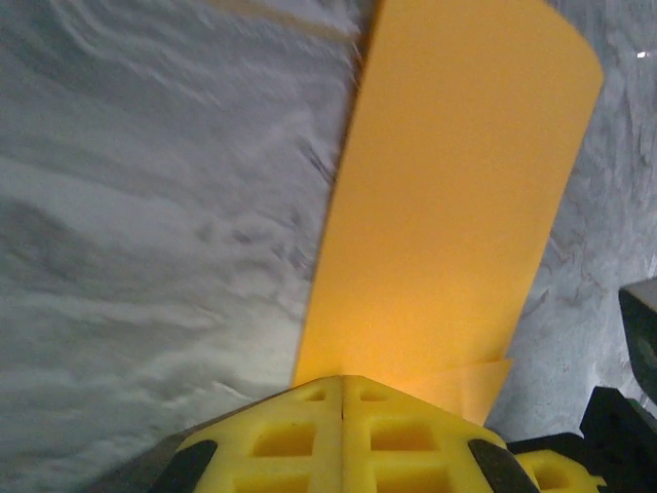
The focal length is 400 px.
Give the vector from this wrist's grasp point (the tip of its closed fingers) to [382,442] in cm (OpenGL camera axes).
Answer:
(0.7, 0.0, 2.1)

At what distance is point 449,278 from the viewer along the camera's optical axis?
0.117 m

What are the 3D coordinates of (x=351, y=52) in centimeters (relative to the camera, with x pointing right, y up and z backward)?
(0.3, 3.4, -7.1)

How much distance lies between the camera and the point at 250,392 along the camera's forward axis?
0.077 metres

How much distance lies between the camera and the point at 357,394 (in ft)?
0.260

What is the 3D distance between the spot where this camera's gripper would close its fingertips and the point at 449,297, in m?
0.047

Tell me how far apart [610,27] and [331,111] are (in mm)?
134

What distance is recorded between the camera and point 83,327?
0.054 metres

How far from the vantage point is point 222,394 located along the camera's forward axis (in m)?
0.072

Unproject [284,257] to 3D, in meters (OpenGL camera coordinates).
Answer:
(-0.009, -0.002, -0.073)

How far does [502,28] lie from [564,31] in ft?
0.116

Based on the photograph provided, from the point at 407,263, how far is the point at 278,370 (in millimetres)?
41

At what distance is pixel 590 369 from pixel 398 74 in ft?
0.918

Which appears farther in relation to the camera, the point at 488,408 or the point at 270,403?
the point at 488,408

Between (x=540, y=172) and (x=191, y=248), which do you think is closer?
(x=191, y=248)

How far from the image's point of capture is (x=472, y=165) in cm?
11.0

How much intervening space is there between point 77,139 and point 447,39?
7.7cm

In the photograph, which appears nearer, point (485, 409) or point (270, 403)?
point (270, 403)

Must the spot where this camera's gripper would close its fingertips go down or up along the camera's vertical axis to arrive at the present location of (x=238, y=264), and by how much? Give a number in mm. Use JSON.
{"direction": "up", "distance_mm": 32}

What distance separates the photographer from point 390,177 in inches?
3.45

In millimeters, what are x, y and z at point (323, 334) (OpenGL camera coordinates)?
(-2, -18, -86)

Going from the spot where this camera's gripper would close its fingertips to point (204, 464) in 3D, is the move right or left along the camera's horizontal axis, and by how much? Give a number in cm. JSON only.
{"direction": "left", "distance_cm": 2.0}

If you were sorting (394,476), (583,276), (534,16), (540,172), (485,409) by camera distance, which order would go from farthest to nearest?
(583,276), (485,409), (540,172), (534,16), (394,476)

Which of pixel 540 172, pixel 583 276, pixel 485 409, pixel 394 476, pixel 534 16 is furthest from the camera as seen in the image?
pixel 583 276

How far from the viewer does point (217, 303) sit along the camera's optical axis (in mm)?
67

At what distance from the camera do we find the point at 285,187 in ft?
0.228

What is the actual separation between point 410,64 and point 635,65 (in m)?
0.149
